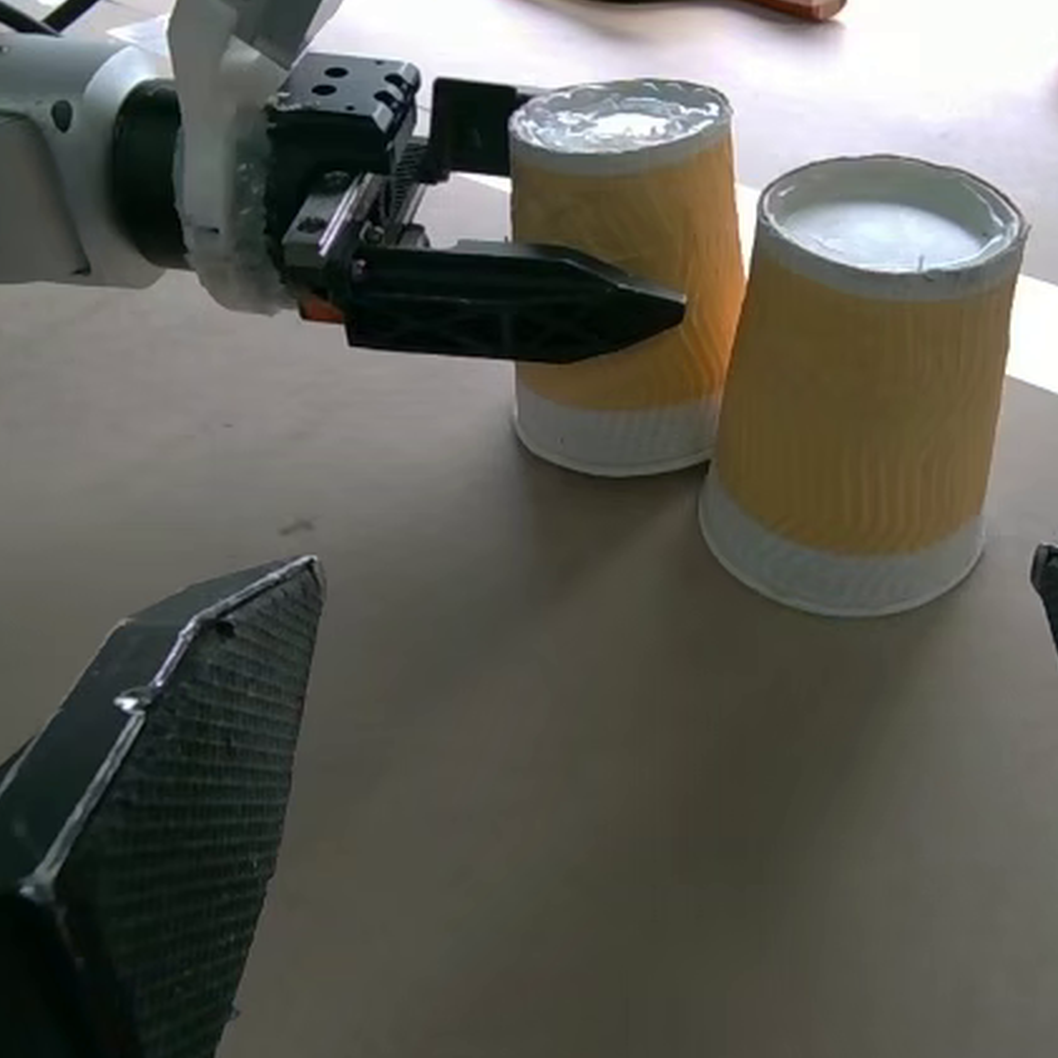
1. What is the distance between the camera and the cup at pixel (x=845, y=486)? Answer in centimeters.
The cup at pixel (x=845, y=486) sits about 22.2 cm away.
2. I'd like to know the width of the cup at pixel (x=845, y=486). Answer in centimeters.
Maybe 5.9 cm.
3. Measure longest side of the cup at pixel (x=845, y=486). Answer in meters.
Best guess, 0.101 m.
